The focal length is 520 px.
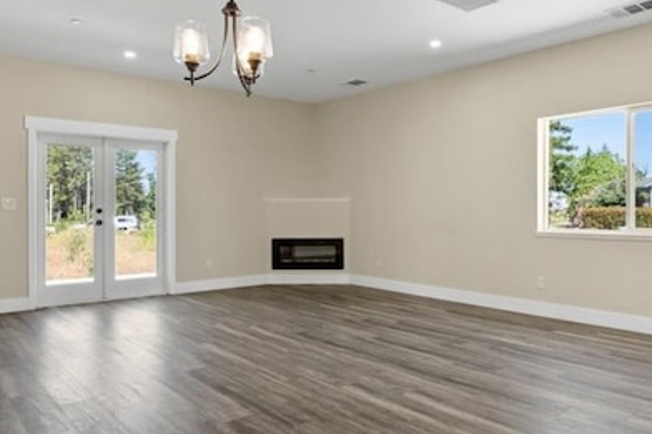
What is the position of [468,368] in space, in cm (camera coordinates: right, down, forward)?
(104, 110, 373)

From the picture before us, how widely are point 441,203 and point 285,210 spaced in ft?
8.87

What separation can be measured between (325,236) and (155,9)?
4390 millimetres

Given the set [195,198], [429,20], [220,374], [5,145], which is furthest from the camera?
[195,198]

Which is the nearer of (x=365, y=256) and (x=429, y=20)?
(x=429, y=20)

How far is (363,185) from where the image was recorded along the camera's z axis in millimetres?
7868

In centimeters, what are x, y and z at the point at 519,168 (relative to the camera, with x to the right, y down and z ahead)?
(218, -54, 564)

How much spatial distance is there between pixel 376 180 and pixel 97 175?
11.9ft

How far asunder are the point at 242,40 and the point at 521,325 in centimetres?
377

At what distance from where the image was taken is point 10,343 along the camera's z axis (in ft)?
16.1

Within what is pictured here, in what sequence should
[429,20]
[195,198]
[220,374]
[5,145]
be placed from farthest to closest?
[195,198] → [5,145] → [429,20] → [220,374]

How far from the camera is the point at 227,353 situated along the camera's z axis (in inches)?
172

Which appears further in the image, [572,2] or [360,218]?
[360,218]

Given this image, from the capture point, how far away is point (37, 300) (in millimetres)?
6521

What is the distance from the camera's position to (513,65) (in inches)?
224

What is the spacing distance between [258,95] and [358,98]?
151 cm

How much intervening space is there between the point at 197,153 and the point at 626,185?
5478mm

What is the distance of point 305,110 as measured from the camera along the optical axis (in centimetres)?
869

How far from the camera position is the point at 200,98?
7.60 m

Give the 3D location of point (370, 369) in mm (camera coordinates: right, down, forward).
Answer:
(331, 1102, 3796)

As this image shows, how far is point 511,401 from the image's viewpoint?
120 inches

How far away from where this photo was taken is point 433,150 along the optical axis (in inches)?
264

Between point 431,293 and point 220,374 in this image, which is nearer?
point 220,374
